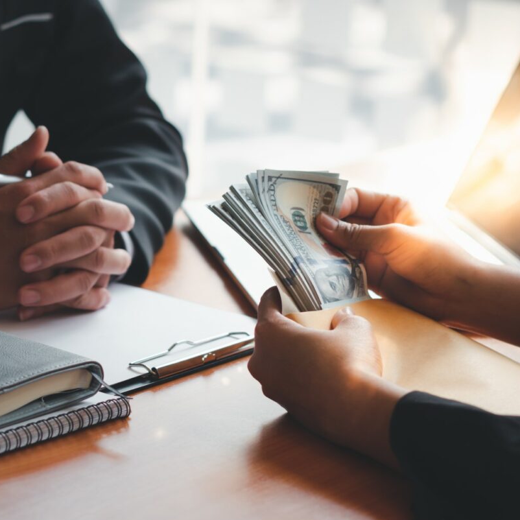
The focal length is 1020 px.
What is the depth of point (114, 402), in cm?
72.7
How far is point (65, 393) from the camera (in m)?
0.727
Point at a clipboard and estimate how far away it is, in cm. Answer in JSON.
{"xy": [136, 336], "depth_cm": 83.7}
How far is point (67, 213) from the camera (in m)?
0.902
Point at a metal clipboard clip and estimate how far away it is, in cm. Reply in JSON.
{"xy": [196, 355], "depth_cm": 79.8}
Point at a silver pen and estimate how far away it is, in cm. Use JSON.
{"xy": [2, 179], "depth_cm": 90.2}
